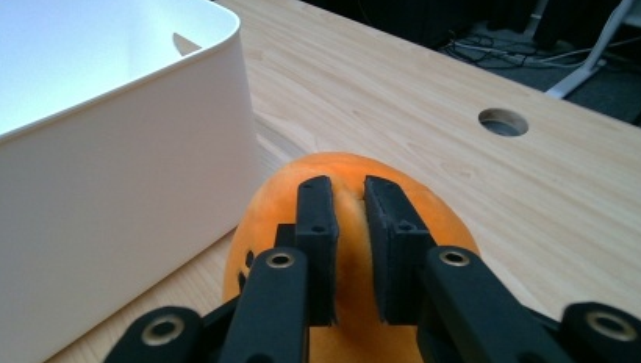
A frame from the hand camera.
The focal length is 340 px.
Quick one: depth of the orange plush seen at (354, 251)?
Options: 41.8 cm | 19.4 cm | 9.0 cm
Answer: 9.0 cm
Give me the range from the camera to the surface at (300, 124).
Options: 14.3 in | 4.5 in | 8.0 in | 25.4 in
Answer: 14.3 in
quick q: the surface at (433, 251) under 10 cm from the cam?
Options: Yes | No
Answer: Yes
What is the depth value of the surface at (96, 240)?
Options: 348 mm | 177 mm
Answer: 177 mm
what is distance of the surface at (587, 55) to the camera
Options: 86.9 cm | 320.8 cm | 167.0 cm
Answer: 167.0 cm
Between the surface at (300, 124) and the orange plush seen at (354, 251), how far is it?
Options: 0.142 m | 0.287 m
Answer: 0.287 m
